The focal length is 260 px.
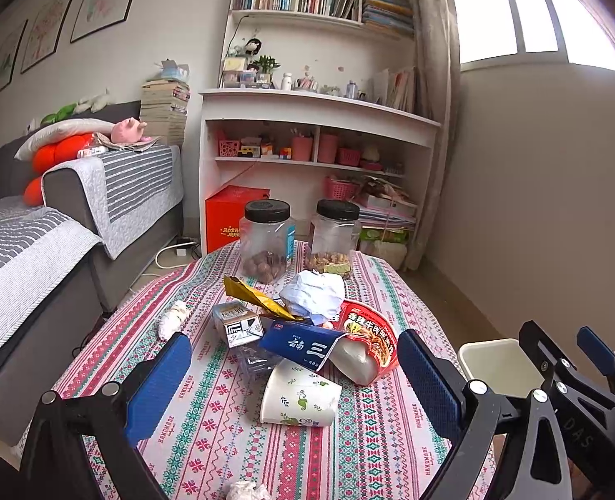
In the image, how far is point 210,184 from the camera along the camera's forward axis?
3.512 ft

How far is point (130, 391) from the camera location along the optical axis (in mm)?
56

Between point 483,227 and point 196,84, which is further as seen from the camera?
point 196,84

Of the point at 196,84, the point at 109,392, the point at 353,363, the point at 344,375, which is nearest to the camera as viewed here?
the point at 109,392

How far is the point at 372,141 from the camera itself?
1.286 meters

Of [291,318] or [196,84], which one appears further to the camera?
[196,84]

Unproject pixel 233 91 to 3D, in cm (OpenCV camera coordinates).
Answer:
(-25.3, -56.9, 76.2)

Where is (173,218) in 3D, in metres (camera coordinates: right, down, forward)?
(-0.672, -0.165, 1.161)

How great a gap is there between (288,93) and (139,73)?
3.101 feet

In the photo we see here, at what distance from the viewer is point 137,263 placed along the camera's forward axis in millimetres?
832

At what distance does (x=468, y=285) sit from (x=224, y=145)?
1.264m

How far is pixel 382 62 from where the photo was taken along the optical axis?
45.02 inches

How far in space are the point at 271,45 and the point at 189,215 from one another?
1070 millimetres

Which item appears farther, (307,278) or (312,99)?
(312,99)

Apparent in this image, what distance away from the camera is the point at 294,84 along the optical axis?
3.595 ft

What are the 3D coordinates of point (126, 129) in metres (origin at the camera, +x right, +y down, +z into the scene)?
(-0.640, -0.446, 0.675)

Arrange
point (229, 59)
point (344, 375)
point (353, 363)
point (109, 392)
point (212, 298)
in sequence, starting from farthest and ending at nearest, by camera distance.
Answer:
point (229, 59) → point (212, 298) → point (344, 375) → point (353, 363) → point (109, 392)

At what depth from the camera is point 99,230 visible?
1.811 feet

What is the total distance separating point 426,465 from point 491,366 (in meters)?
0.362

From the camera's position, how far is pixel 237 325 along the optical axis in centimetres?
29.7

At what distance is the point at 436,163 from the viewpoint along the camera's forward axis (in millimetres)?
987

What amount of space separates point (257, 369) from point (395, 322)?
0.917ft

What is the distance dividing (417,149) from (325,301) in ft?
3.567
